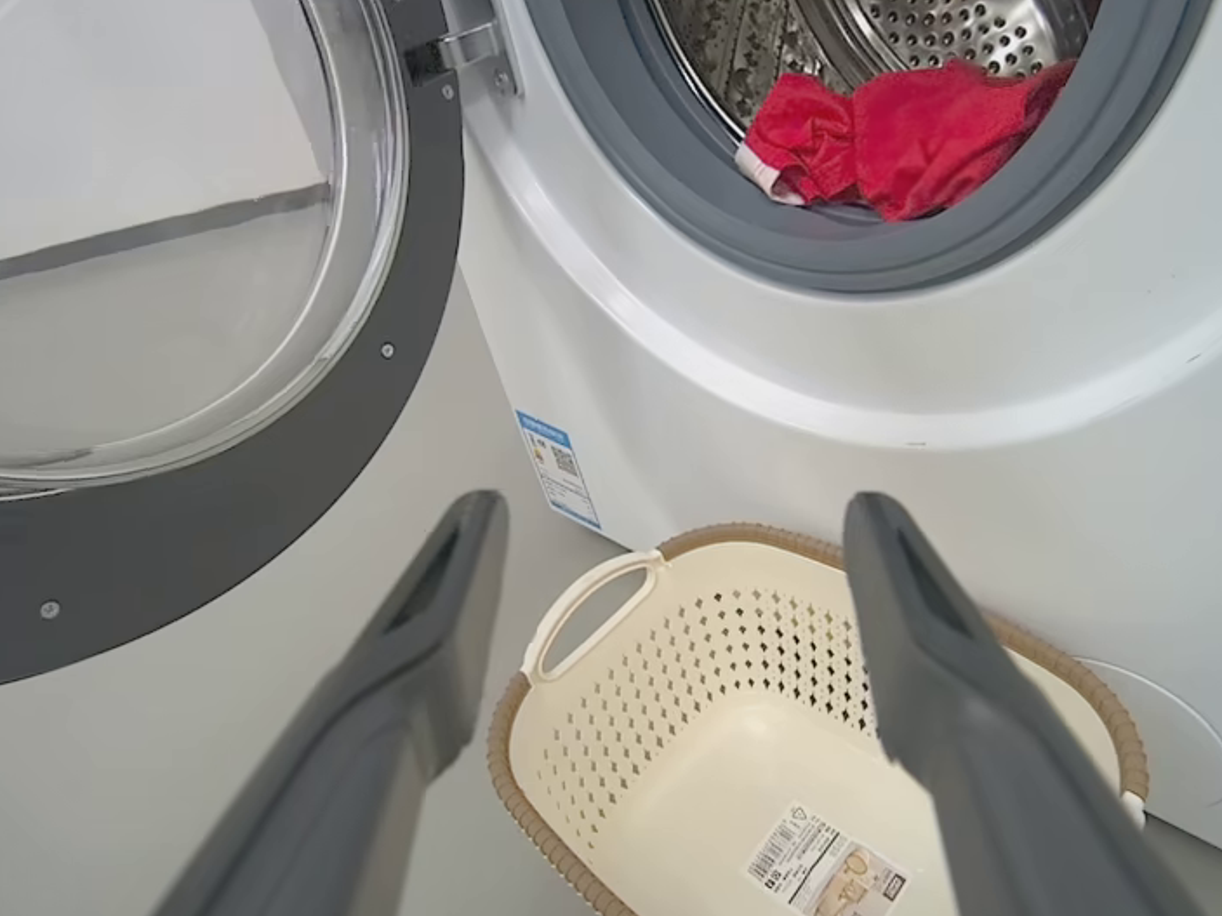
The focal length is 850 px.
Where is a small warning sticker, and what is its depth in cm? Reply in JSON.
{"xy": [836, 885], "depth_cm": 49.9}
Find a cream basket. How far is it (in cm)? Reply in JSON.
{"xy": [690, 729], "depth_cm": 59.6}
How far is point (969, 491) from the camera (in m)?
0.42
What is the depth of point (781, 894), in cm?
50.0
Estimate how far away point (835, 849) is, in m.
0.52
